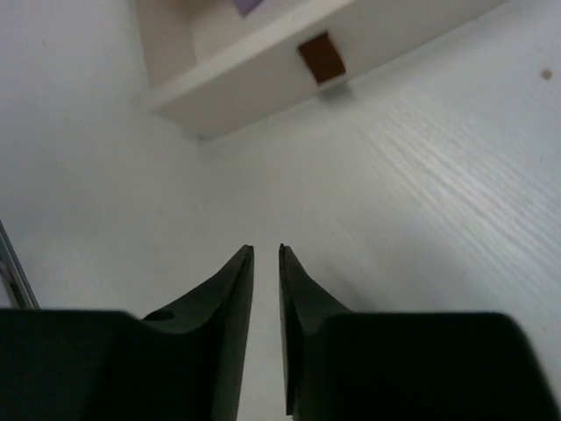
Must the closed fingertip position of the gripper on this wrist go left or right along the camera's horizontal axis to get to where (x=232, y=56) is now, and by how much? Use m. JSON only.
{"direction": "left", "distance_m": 0.023}

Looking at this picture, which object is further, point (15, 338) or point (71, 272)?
point (71, 272)

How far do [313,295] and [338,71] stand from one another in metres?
0.183

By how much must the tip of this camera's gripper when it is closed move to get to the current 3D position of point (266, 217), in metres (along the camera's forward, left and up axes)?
(0.126, 0.005, 0.015)

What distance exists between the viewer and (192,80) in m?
0.223

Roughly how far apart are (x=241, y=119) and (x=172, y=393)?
25.3 cm

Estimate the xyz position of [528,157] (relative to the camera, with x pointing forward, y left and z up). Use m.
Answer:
(0.202, -0.148, 0.035)

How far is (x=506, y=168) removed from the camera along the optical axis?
20.7cm

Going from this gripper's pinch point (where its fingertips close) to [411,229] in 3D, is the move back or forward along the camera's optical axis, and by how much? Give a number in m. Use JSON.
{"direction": "forward", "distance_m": 0.079}

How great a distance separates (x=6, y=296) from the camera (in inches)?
16.69

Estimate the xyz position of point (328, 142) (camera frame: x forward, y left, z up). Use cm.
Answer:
(25.7, -3.6, 5.5)

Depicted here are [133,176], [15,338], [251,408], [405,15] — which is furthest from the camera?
[133,176]

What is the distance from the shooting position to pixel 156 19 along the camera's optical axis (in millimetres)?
263

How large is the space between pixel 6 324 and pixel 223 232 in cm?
26.0

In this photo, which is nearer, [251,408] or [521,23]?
[521,23]

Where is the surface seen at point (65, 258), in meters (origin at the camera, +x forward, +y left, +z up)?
(0.382, 0.242, -0.048)

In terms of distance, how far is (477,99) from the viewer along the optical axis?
0.216 meters

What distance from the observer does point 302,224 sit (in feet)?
0.859

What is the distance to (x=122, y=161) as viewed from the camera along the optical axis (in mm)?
352

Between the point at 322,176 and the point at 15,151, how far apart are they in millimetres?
421

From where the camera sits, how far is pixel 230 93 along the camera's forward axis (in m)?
0.242

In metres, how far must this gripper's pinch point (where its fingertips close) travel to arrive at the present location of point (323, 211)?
0.114

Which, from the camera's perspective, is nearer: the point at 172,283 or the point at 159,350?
the point at 159,350

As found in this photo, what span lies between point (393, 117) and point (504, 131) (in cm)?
6.8

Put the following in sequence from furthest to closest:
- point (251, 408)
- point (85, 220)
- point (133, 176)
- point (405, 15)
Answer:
point (85, 220) > point (133, 176) > point (251, 408) > point (405, 15)

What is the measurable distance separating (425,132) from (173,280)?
0.242 meters

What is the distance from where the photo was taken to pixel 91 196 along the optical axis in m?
0.370
